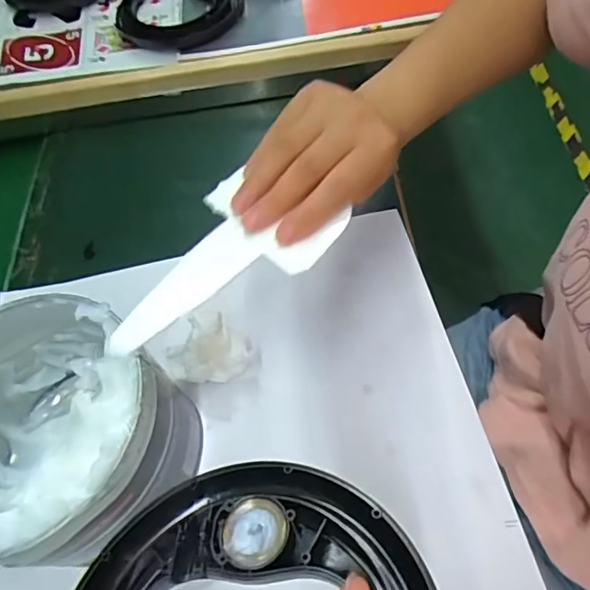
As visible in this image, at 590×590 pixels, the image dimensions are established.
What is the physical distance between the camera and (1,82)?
1.589 ft

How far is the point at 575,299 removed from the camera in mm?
252

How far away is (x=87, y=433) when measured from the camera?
25.2 cm

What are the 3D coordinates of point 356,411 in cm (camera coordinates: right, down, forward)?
(4.2, 7.8, 34.1)

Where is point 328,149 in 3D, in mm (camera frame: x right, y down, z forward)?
(20, -84, 289)

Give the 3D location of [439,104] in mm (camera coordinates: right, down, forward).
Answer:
(108, -143, 371)

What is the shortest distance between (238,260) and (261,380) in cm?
10.8

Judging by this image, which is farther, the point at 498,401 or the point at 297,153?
the point at 498,401

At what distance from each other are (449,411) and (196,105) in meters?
0.373

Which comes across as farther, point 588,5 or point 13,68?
point 13,68

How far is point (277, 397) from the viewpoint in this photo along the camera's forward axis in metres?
0.351

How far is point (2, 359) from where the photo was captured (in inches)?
12.49

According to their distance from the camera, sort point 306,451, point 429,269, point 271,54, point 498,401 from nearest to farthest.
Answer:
point 306,451 → point 498,401 → point 271,54 → point 429,269

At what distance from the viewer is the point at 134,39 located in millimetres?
491

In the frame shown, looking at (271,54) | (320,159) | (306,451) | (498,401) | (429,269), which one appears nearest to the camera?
(320,159)

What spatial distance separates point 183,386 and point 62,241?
18.7 centimetres

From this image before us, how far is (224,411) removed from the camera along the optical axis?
1.142 feet

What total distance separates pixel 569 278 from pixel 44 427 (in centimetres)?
33.4

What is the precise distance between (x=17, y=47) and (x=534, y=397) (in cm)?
58.0

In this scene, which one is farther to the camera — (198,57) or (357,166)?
(198,57)

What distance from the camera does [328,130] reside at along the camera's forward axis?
29.1 cm

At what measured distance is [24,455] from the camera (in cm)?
33.9

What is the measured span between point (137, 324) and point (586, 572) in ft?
1.074
